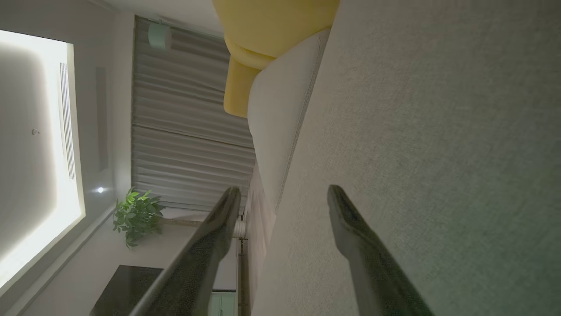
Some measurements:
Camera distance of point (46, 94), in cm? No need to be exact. Approximately 220 cm.
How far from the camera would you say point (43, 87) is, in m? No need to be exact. Depth: 2.13 m.
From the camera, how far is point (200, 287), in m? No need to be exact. It's roughly 0.06 m from the lens.
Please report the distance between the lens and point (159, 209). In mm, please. I'd say 3242 mm.
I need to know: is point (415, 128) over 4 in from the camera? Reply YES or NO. YES.
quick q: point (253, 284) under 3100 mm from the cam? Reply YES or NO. YES.
